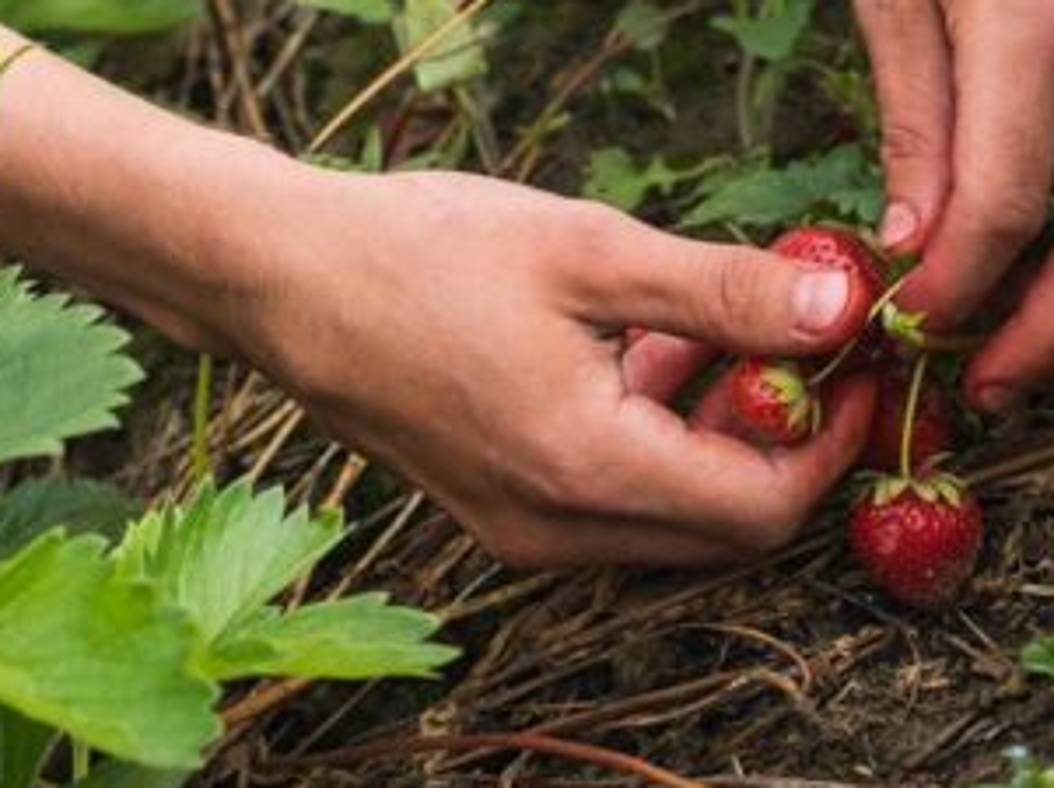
What is the maximum extent of the strawberry cluster at pixel column 898, row 443, in centimetres?

8.7

More than 1.2 cm wide: is that true of the ripe red strawberry at pixel column 919, row 537? Write 1 for yes and 0 for no.

1

Please determine how far apart the ripe red strawberry at pixel column 919, row 537 and the strawberry cluster at pixel column 898, row 443 are. In centimetres, please.

3.2

